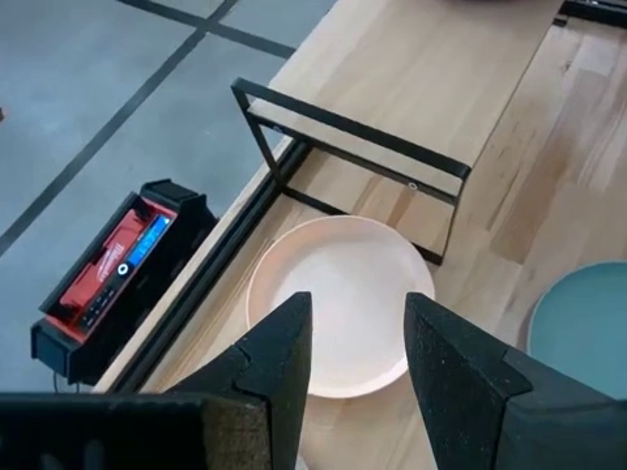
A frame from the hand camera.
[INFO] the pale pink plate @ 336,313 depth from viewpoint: 43.2 cm
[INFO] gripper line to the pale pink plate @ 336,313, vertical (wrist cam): down by 16.4 cm
